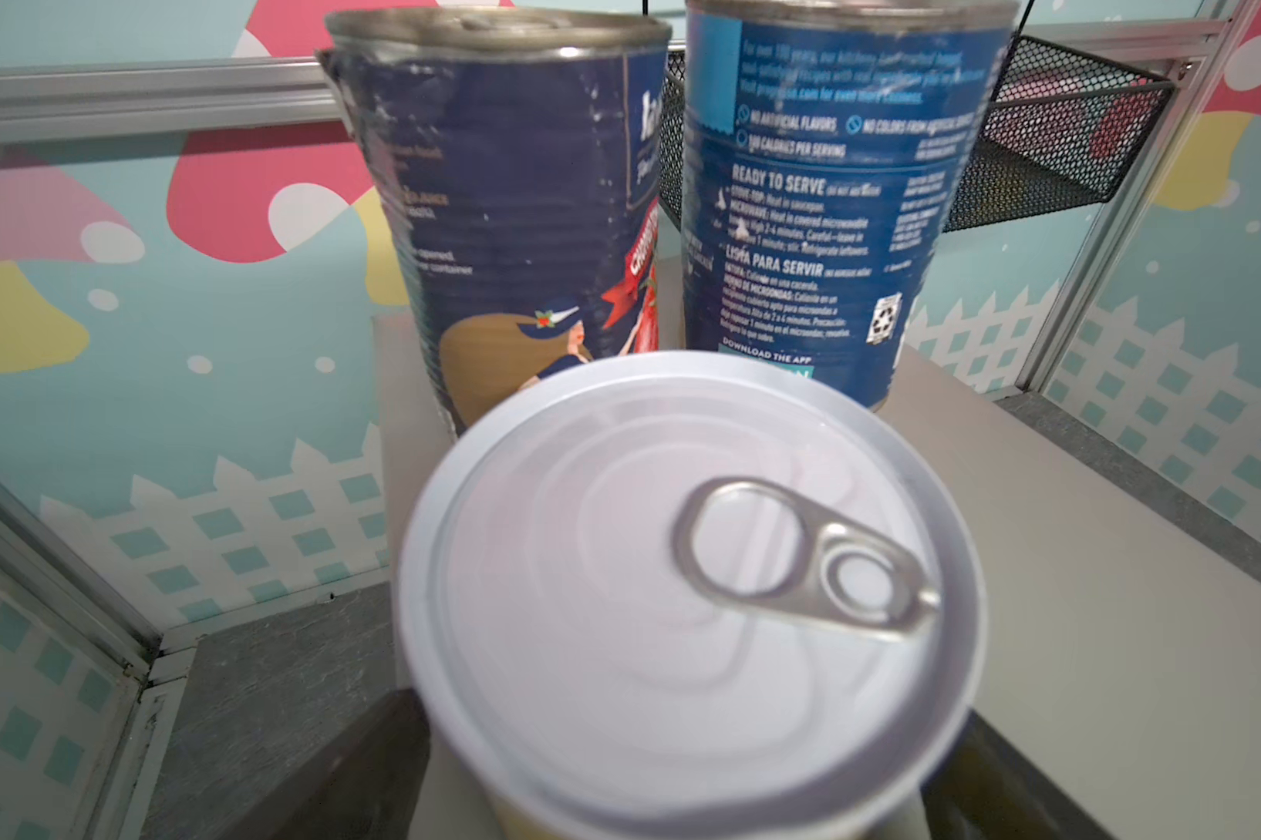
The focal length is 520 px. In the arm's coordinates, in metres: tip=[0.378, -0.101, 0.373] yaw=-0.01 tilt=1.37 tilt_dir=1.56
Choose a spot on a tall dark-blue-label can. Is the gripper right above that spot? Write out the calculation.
Tall dark-blue-label can: pixel (839, 82)
Going straight down, the gripper lands at: (663, 726)
Gap right in the picture ≈ 0.040 m
Gap up in the picture ≈ 0.093 m
Picture right, in the arm's axes = (cos(yaw), sin(yaw)) = (cos(-0.01), sin(-0.01)) = (1.000, -0.010)
Picture up, in the arm's axes = (-sin(yaw), cos(yaw)) = (0.010, 1.000)
Move = gap right · picture right + gap up · picture up = 0.040 · (1.000, -0.010) + 0.093 · (0.010, 1.000) = (0.041, 0.093) m
New position = tip + move = (0.378, -0.101) + (0.041, 0.093) = (0.419, -0.008) m
Length of the move = √(0.041² + 0.093²) = 0.102 m
Lined up (within 0.02 m)? 0.102 ≥ 0.02, so no
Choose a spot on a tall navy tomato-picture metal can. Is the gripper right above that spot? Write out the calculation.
Tall navy tomato-picture metal can: pixel (500, 105)
Going straight down, the gripper lands at: (663, 726)
Gap right in the picture ≈ -0.031 m
Gap up in the picture ≈ 0.070 m
Picture right, in the arm's axes = (cos(yaw), sin(yaw)) = (cos(-0.01), sin(-0.01)) = (1.000, -0.010)
Picture up, in the arm's axes = (-sin(yaw), cos(yaw)) = (0.010, 1.000)
Move = gap right · picture right + gap up · picture up = -0.031 · (1.000, -0.010) + 0.070 · (0.010, 1.000) = (-0.030, 0.070) m
New position = tip + move = (0.378, -0.101) + (-0.030, 0.070) = (0.348, -0.031) m
Length of the move = √((-0.030)² + 0.070²) = 0.076 m
Lined up (within 0.02 m)? 0.076 ≥ 0.02, so no
